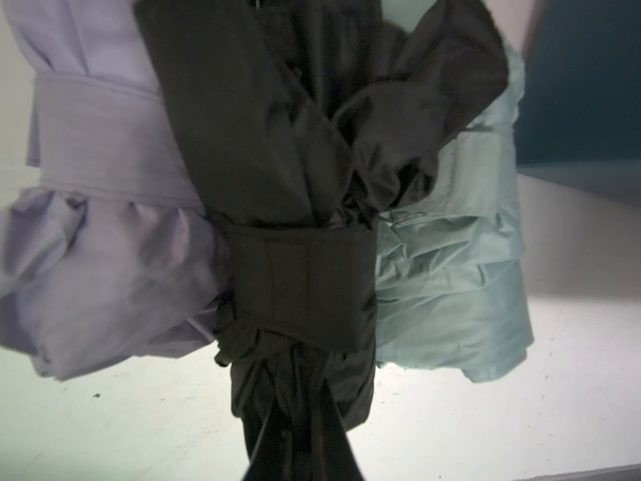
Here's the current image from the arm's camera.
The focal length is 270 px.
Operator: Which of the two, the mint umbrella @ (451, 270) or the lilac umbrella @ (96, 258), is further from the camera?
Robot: mint umbrella
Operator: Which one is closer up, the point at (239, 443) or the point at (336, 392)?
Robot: point at (336, 392)
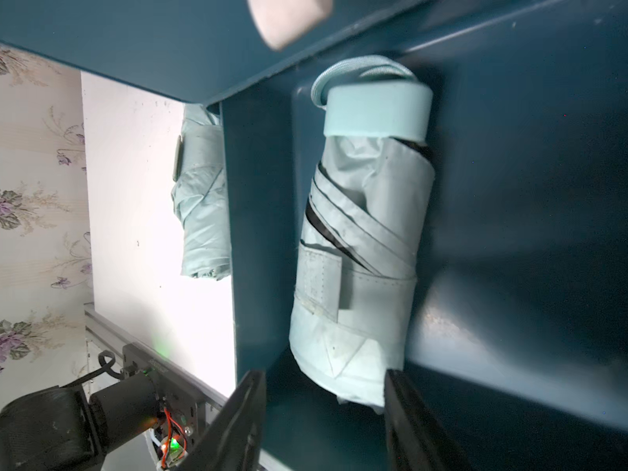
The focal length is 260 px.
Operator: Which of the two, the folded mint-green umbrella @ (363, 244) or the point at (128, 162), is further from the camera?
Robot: point at (128, 162)
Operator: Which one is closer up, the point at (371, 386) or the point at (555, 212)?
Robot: point at (555, 212)
